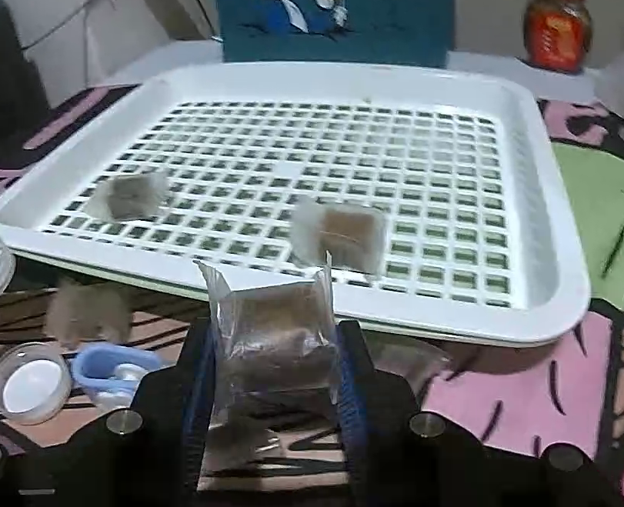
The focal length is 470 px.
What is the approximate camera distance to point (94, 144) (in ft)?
1.038

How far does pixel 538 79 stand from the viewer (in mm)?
442

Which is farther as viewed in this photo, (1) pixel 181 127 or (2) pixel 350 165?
(1) pixel 181 127

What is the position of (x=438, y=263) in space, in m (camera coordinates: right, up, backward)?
(0.060, -0.005, -0.221)

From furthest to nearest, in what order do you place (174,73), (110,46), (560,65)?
1. (110,46)
2. (560,65)
3. (174,73)

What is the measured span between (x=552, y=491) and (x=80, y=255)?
0.673ft

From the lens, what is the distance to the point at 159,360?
0.180 meters

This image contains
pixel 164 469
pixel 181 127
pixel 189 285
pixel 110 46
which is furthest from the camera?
pixel 110 46

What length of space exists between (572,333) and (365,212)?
0.115 meters

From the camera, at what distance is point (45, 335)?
8.35 inches

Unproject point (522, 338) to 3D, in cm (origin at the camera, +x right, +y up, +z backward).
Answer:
(7.5, -3.1, -15.5)

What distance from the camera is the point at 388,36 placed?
0.457 m

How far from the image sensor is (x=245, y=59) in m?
0.515

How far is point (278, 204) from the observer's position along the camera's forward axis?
268 millimetres

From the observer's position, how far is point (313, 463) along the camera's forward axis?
0.162 m

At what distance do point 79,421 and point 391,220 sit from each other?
181 millimetres

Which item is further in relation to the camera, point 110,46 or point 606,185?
point 110,46

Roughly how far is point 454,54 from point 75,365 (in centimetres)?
50.7

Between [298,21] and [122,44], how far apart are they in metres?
0.275

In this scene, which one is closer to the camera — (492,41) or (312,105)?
(312,105)

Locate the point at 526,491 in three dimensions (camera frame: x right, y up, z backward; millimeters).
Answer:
(38, -42, -69)

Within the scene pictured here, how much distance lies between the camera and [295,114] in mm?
362
